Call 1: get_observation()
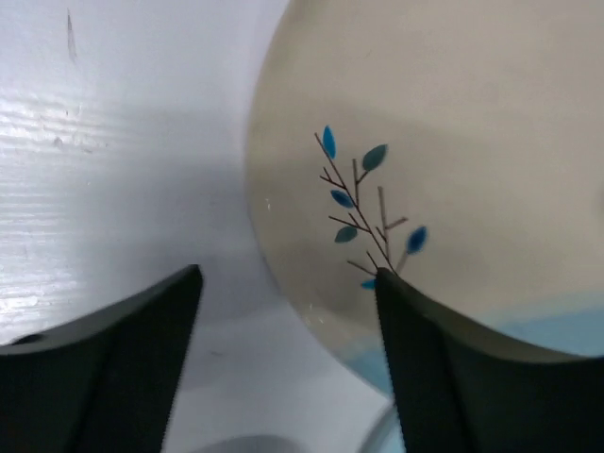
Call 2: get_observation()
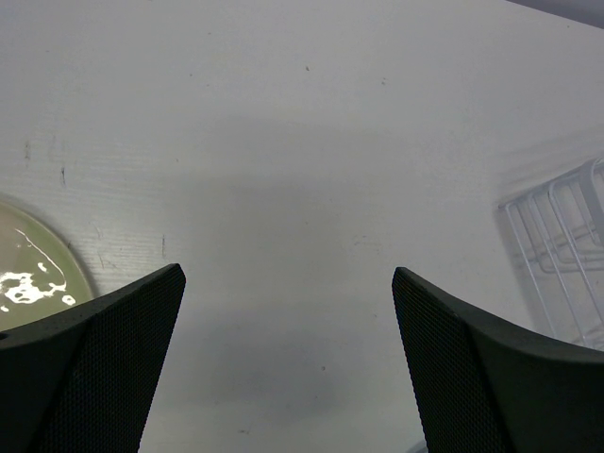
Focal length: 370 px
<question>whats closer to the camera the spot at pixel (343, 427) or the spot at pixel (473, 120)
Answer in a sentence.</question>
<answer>Looking at the spot at pixel (343, 427) and the spot at pixel (473, 120), what sits nearer the lens is the spot at pixel (343, 427).</answer>
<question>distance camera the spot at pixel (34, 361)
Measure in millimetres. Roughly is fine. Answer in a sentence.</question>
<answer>The spot at pixel (34, 361) appears at a camera distance of 68 millimeters.</answer>
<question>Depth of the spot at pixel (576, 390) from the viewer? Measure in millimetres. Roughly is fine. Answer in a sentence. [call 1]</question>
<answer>The distance from the camera to the spot at pixel (576, 390) is 45 millimeters.</answer>
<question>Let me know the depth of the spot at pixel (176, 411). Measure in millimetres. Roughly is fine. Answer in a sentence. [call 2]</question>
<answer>The camera sees the spot at pixel (176, 411) at a depth of 263 millimeters.</answer>
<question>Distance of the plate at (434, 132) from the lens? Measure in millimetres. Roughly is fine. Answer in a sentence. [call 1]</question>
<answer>From where the picture was taken, the plate at (434, 132) is about 219 millimeters away.</answer>
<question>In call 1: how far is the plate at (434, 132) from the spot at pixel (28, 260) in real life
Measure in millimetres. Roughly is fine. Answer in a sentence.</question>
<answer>Going straight from the spot at pixel (28, 260) to the plate at (434, 132) covers 213 millimeters.</answer>
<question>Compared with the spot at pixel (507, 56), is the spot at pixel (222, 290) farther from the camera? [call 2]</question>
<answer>no</answer>
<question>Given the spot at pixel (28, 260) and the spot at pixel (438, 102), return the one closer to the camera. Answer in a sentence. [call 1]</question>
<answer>In the depth comparison of the spot at pixel (28, 260) and the spot at pixel (438, 102), the closer one is the spot at pixel (28, 260).</answer>
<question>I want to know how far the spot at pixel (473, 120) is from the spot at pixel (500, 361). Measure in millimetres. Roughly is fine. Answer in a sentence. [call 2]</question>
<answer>The spot at pixel (473, 120) and the spot at pixel (500, 361) are 391 millimeters apart.</answer>
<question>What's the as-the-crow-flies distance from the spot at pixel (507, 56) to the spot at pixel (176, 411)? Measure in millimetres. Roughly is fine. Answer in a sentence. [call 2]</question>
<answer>A straight line from the spot at pixel (507, 56) to the spot at pixel (176, 411) would be 506 millimeters long.</answer>
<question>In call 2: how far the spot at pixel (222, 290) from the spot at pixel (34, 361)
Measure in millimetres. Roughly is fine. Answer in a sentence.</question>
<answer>The spot at pixel (222, 290) and the spot at pixel (34, 361) are 221 millimeters apart.</answer>
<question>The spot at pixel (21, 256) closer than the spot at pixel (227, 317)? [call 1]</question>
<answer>yes</answer>
